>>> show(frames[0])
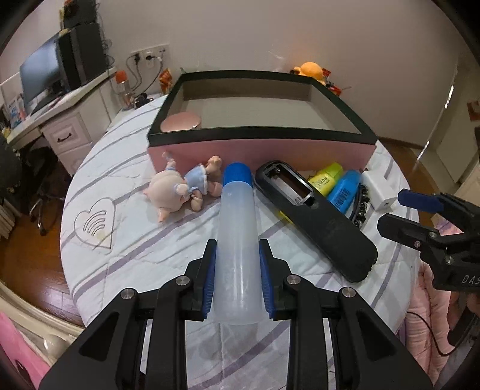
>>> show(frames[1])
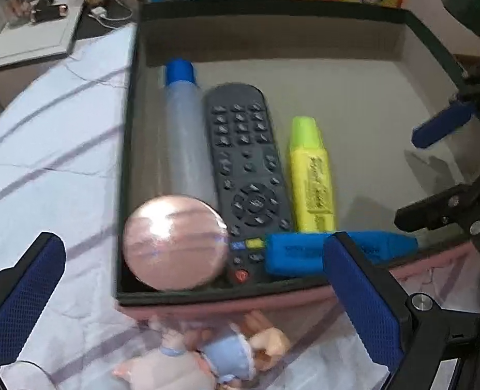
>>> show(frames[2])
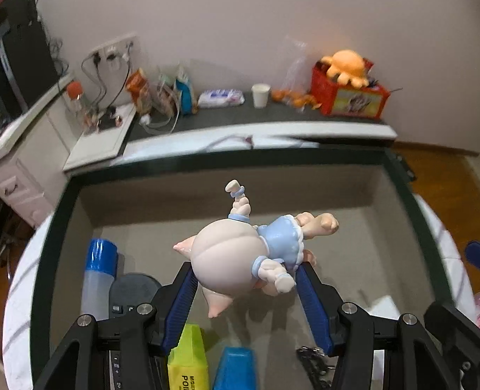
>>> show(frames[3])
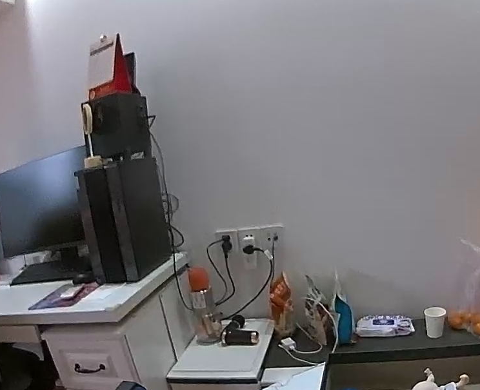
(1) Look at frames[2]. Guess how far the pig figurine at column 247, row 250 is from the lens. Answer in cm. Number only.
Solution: 8.8
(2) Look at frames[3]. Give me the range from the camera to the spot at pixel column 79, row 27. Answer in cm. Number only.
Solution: 149.1
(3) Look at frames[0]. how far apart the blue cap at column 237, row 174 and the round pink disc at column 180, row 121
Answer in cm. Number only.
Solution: 9.1
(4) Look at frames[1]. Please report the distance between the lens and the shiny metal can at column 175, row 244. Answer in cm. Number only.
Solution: 13.2
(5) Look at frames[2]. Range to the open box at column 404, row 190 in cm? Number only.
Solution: 13.0
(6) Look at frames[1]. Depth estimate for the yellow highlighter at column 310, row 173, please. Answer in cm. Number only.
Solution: 19.7
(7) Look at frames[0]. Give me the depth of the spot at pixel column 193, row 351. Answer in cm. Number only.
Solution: 9.8
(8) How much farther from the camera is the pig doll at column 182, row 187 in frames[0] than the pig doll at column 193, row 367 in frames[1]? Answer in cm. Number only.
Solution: 2.6
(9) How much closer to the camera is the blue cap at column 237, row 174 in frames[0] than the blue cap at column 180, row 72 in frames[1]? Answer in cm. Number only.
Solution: 6.4
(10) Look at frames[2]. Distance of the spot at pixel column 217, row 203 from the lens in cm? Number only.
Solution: 17.5
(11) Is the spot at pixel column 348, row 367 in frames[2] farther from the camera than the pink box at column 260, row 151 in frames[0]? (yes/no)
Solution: no
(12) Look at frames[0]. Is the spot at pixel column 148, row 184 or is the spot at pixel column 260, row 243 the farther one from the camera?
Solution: spot at pixel column 148, row 184
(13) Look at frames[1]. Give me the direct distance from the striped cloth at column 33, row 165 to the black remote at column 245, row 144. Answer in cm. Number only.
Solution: 15.3
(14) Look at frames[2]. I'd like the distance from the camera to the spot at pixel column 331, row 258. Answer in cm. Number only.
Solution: 15.1
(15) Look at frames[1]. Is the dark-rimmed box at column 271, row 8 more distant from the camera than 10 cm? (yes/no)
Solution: yes
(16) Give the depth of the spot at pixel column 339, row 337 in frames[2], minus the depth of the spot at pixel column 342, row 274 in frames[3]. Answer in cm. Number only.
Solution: -126.4
